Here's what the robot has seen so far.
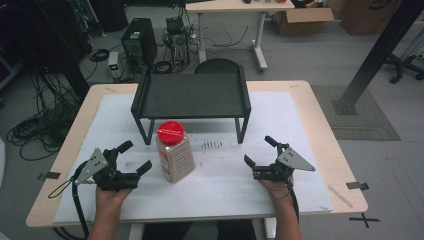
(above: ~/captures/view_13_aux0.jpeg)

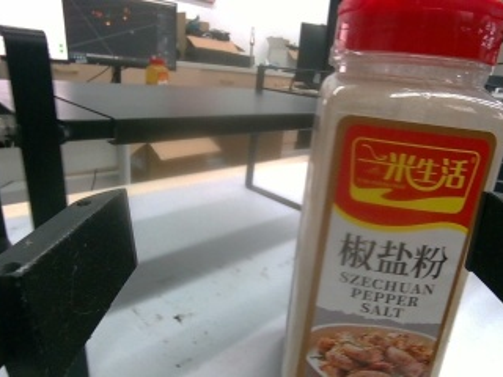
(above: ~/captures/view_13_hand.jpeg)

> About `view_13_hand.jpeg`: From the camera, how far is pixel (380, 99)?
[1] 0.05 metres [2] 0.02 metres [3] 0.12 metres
[3] 0.12 metres
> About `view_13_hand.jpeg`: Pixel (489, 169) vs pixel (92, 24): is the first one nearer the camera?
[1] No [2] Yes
[2] Yes
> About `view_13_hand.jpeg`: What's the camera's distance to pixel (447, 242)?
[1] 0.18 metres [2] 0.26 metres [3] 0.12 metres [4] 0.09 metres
[3] 0.12 metres
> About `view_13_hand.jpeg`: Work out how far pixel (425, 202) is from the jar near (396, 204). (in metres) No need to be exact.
0.01 metres
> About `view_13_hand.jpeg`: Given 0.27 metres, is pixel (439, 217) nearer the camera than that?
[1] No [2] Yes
[2] Yes
